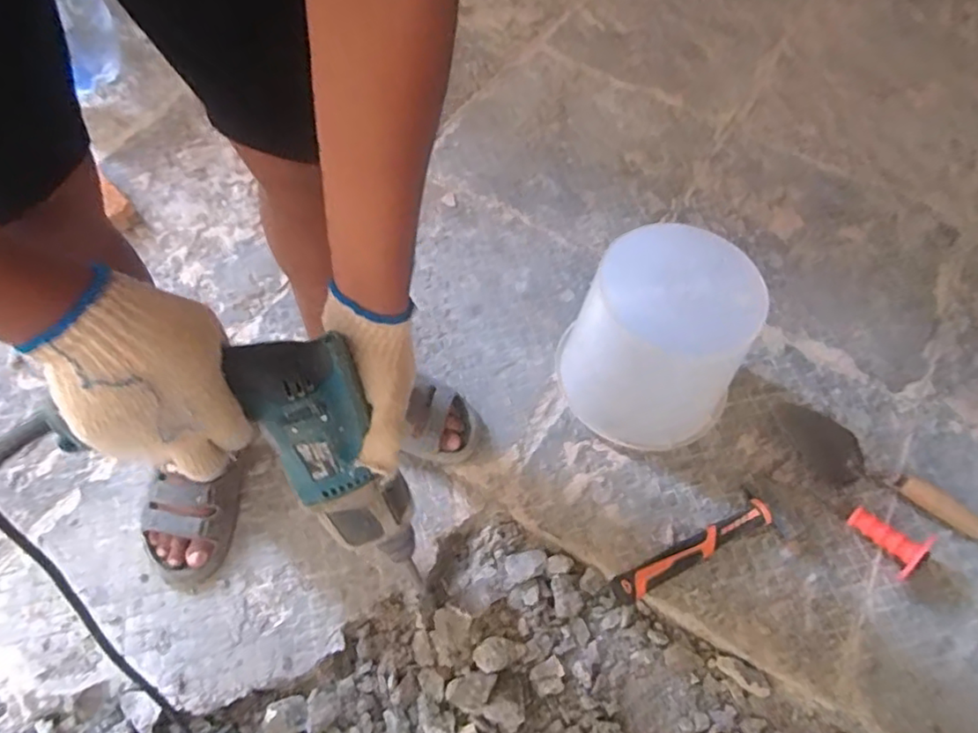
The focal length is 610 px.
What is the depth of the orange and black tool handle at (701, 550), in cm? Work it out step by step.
Endpoints: (615, 595), (768, 506)
True size ≈ 24.2 cm
Size in the image = √((768 - 615)² + (595 - 506)²) = 177 px
Depth = focal length × true size / size in the image = 610 × 24.2 / 177 = 83.4 cm
